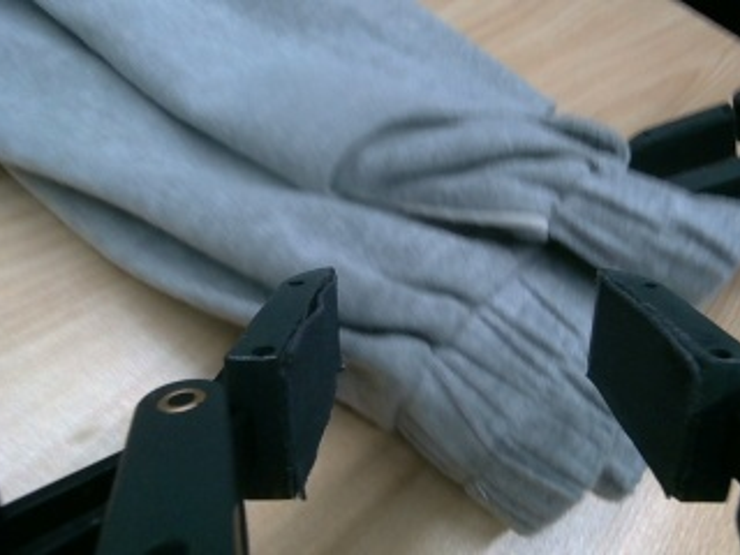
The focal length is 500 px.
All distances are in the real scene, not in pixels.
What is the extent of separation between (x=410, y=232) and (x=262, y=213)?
0.103 feet

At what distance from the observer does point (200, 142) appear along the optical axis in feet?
0.425

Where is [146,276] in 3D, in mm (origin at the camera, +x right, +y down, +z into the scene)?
(-53, 0, 124)

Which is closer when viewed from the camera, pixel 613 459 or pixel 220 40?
pixel 613 459

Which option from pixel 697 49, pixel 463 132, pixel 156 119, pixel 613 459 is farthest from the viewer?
pixel 697 49

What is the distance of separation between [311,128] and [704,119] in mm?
147

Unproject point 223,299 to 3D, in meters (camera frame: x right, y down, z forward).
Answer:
(-0.030, 0.005, 0.108)

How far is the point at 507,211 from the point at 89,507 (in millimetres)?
88

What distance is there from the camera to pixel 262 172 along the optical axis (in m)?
0.123

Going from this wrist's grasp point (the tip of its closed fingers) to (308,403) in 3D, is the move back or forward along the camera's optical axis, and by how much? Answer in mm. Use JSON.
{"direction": "back", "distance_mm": 37}

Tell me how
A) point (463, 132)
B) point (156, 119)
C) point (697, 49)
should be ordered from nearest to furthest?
point (463, 132) < point (156, 119) < point (697, 49)

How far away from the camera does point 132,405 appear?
0.129 m

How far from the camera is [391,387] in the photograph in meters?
0.096

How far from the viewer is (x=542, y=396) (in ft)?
0.301

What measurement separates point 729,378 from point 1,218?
0.180 m

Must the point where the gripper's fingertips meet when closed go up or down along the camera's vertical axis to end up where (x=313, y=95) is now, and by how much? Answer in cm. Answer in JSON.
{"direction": "up", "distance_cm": 5.3}

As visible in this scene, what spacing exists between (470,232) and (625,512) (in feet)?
0.298

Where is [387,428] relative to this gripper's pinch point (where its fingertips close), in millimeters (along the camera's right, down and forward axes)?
(-15, 33, 22)

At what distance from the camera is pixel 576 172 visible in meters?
0.108

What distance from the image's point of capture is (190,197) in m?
0.111

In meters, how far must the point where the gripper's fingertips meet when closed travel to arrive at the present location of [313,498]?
0.058

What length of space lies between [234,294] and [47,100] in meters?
0.082

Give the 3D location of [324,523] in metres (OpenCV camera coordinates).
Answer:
(-0.010, 0.058, 0.120)

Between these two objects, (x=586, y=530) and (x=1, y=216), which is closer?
(x=586, y=530)

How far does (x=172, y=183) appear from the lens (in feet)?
0.374

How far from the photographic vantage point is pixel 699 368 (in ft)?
0.197
